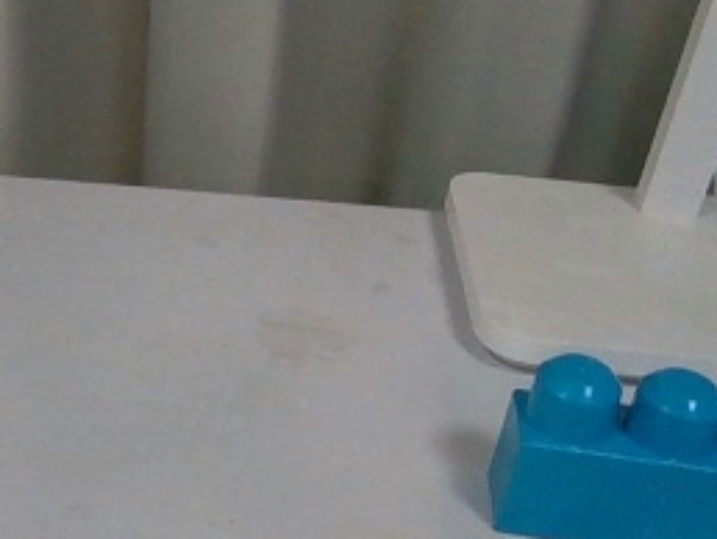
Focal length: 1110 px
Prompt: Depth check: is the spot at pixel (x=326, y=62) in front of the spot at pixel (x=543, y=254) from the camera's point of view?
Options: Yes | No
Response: No

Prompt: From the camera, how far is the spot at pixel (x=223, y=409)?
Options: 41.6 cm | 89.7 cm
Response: 41.6 cm

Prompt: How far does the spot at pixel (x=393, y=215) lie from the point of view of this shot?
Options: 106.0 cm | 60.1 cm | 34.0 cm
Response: 60.1 cm

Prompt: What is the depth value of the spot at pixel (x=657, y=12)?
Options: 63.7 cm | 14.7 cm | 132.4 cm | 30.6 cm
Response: 63.7 cm

